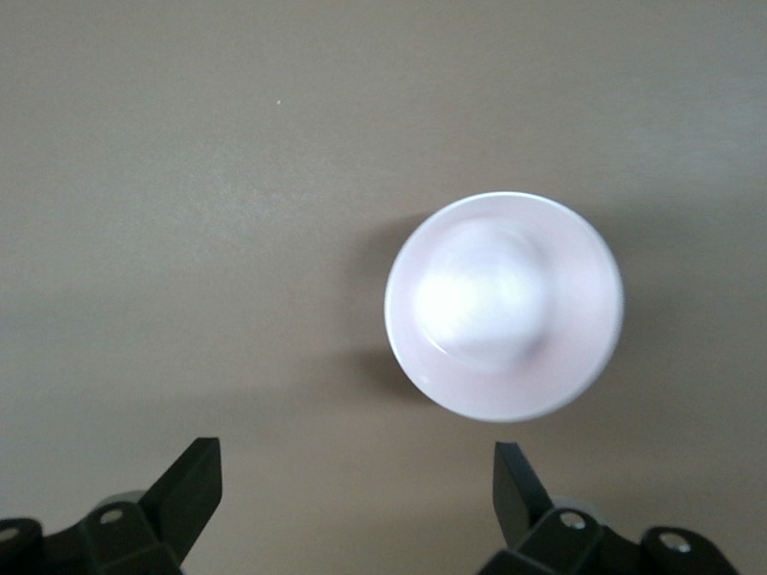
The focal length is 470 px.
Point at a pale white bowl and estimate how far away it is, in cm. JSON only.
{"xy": [505, 306], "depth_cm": 27.7}
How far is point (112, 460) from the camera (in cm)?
29.8
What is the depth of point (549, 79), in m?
0.26
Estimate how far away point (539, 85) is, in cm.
26.2
